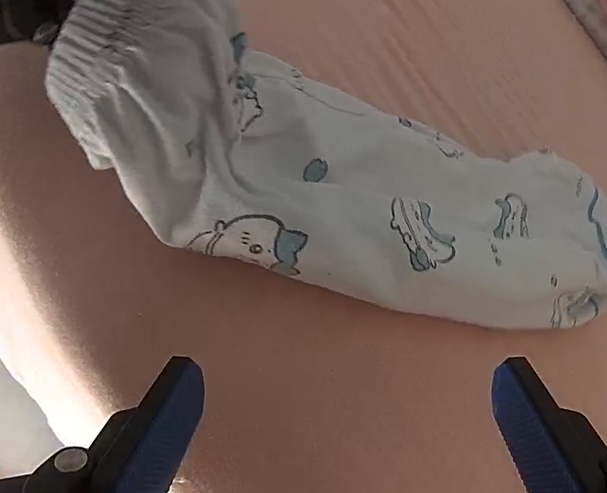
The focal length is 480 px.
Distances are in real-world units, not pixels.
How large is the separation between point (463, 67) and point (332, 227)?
9.00 inches

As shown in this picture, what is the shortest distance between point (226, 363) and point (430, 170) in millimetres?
130

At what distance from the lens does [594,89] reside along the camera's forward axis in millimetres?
521

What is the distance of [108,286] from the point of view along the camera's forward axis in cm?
14.1

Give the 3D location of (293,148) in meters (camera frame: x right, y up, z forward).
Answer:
(-0.004, 0.035, 0.171)

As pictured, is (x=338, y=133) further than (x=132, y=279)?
Yes

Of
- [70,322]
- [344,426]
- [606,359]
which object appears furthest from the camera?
[606,359]

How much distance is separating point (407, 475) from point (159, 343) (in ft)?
0.34

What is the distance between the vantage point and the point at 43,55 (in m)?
0.16

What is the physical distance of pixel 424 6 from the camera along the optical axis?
1.085ft

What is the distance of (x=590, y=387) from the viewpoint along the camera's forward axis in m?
0.25

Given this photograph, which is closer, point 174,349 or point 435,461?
point 174,349

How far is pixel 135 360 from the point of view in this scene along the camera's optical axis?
0.448 ft

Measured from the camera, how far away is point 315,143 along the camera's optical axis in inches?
6.96

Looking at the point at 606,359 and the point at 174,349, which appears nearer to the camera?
the point at 174,349

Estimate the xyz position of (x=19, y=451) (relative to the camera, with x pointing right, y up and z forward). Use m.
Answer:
(-0.326, -0.230, 0.435)

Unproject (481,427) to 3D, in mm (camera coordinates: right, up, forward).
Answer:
(79, -83, 195)

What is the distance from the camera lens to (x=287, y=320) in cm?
16.9

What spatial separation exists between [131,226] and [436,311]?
124 millimetres

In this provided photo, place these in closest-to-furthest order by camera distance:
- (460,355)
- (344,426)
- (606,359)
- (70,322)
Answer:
(70,322)
(344,426)
(460,355)
(606,359)

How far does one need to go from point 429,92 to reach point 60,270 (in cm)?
23.5

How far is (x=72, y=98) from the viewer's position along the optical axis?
0.363 ft

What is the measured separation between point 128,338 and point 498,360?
172mm
